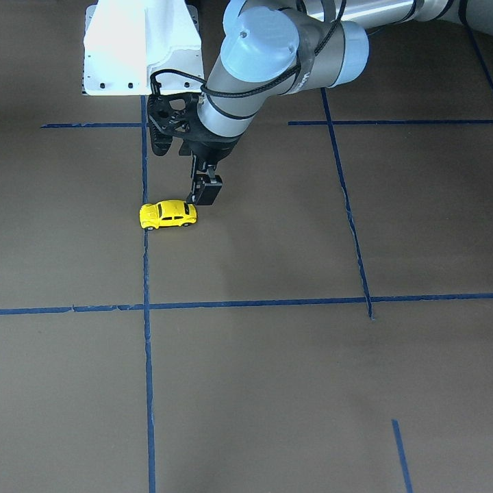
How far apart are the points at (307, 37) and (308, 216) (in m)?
0.43
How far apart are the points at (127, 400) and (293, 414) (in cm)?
27.3
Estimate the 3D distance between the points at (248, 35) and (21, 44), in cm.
75.9
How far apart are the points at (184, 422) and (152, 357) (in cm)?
11.7
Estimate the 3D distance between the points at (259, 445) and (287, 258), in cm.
33.3
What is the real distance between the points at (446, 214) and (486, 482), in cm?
47.8
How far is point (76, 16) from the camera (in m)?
1.11
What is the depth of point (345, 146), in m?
1.00
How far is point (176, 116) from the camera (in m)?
0.62
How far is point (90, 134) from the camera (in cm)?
97.7
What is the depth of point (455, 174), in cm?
97.7
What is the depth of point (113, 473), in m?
0.72
